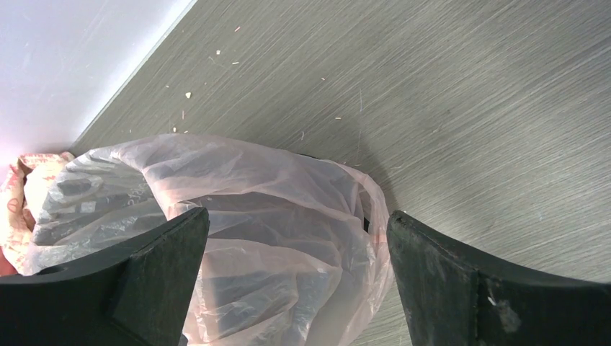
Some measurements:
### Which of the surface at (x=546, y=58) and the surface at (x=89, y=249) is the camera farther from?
The surface at (x=546, y=58).

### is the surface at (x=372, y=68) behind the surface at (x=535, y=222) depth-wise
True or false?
True.

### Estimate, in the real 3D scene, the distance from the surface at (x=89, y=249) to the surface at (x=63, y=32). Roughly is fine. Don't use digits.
Forty-four centimetres.

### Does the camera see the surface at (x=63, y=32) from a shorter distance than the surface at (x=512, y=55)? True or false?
False.

